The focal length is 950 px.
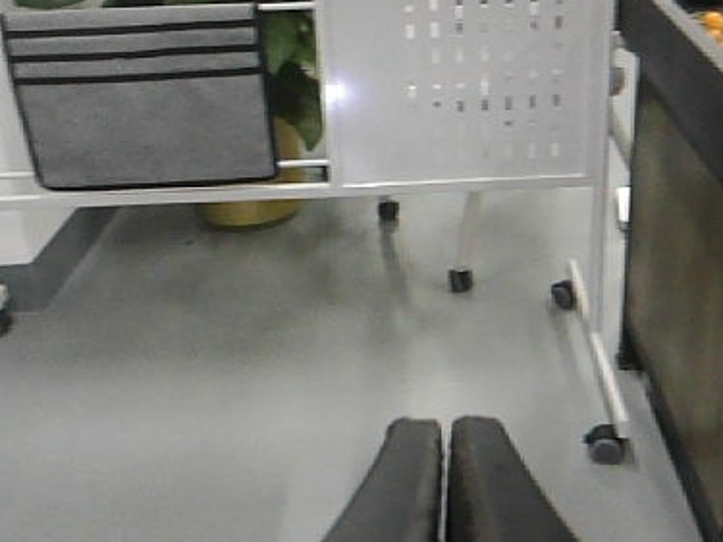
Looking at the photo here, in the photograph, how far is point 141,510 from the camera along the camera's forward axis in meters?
1.54

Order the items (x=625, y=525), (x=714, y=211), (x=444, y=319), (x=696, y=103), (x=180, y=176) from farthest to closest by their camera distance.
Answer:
1. (x=444, y=319)
2. (x=180, y=176)
3. (x=625, y=525)
4. (x=714, y=211)
5. (x=696, y=103)

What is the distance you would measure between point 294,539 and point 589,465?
0.48m

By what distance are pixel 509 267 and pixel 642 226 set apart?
66.9 centimetres

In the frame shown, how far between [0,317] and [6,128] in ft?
1.30

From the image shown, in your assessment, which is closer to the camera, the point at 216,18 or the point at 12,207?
the point at 216,18

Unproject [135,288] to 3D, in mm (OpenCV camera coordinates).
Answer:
(-512, 39, 2238)

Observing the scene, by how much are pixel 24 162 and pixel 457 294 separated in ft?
3.14

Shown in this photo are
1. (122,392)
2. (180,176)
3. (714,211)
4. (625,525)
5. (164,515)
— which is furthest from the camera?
(122,392)

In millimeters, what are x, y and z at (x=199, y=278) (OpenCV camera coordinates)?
(-375, 18, 2264)

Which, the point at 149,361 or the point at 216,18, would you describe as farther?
the point at 149,361

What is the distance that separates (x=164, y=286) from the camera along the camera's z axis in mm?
2237

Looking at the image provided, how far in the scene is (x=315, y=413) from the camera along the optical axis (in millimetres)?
1736

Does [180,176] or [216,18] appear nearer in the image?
[216,18]

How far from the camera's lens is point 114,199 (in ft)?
5.44

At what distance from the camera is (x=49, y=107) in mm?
1586

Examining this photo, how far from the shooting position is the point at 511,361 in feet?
6.00

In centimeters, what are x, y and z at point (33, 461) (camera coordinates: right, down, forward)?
(-54.9, 32.2, 168.2)

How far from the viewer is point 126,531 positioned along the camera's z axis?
150.7 centimetres

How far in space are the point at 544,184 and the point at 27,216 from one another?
115.4cm

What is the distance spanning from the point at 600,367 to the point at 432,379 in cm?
32.7

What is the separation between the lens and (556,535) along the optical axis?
87 mm

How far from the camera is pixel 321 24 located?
1.50 metres
